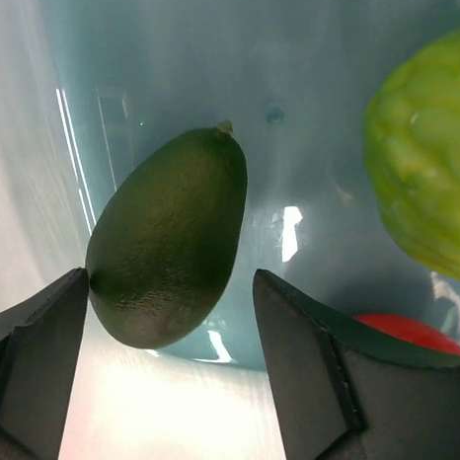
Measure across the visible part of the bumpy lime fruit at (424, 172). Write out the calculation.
Physical size ≈ 6.3 cm
Edge pixels: (424, 46), (424, 264)
Size in the image = 264 - 46 = 218 px
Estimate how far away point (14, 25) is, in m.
0.164
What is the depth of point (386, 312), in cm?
19.0
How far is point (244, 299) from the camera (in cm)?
20.7
